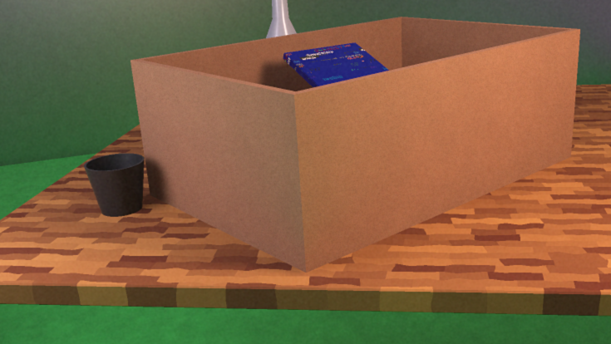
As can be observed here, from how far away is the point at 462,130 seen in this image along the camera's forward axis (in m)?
0.972

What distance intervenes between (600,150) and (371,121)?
0.572m

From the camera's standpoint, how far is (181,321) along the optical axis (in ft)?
6.734

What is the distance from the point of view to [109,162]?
3.576 feet

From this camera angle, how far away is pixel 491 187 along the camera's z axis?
105.0 centimetres

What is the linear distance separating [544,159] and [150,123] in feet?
2.101

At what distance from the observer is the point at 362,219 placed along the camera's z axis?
0.879 metres

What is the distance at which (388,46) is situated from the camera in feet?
4.568

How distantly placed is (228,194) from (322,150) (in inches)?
7.27

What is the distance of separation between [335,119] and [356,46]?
17.57 inches

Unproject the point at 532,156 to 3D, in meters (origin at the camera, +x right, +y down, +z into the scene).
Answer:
(0.368, -0.025, 1.106)

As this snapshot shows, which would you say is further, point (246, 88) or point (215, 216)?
point (215, 216)

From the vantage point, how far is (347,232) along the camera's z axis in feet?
2.837

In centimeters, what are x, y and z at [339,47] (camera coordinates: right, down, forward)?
(6.0, -21.8, 120.9)

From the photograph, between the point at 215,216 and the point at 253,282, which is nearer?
the point at 253,282

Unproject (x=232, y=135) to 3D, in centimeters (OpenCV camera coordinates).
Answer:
(-9.4, -4.6, 88.7)

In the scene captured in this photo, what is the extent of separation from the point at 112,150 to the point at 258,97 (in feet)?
2.178

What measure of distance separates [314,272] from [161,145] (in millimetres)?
356

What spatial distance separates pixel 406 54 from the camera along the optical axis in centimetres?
141.1

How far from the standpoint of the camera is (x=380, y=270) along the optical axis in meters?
0.828
